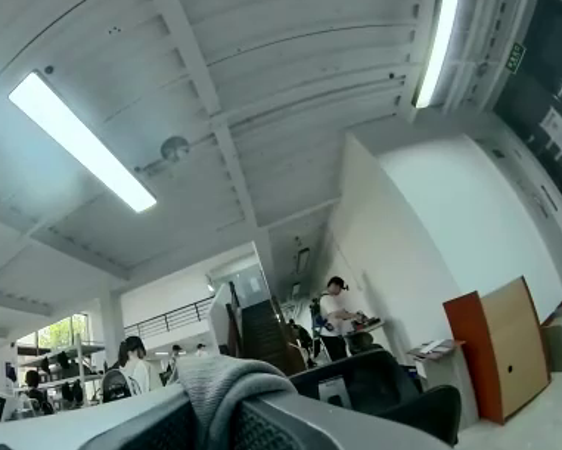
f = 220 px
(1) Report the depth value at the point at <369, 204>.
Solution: About 2.62 metres.
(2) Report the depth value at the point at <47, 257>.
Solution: About 1.74 metres.
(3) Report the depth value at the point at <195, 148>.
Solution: About 1.86 metres.
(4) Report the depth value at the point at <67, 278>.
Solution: About 2.18 metres.
